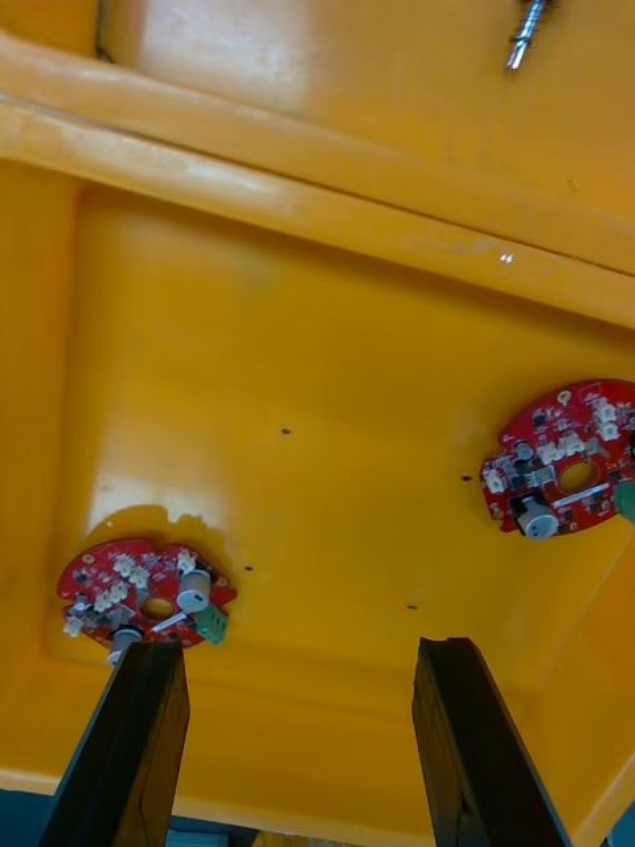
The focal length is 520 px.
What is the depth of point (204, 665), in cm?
31.3
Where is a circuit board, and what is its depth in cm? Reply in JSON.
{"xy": [594, 433], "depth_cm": 24.0}
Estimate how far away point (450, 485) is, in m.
0.265
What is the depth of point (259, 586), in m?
0.290
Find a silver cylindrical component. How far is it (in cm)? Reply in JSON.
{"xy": [195, 589], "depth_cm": 25.8}
